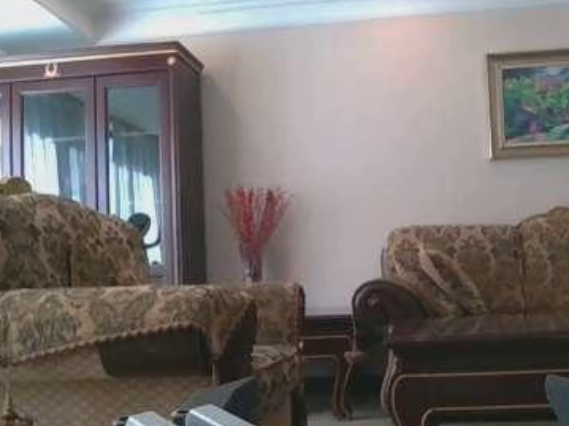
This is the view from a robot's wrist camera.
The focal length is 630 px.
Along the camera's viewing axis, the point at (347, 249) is 3.82 m out.
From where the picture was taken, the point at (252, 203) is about 3.80 m away.
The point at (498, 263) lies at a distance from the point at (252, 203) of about 1.48 m.
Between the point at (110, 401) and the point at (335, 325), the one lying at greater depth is the point at (335, 325).
